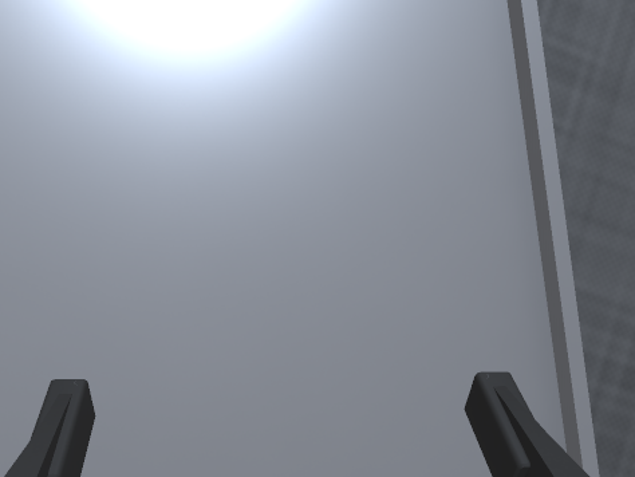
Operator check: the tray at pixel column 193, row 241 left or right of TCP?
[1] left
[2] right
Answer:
[1]
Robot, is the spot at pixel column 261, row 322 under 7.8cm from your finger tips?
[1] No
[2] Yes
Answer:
[2]
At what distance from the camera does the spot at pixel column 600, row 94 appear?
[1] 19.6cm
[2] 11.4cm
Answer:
[1]
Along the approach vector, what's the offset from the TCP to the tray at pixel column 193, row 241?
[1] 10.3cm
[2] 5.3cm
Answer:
[2]
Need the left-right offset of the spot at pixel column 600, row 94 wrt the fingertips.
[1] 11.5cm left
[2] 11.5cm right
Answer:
[2]
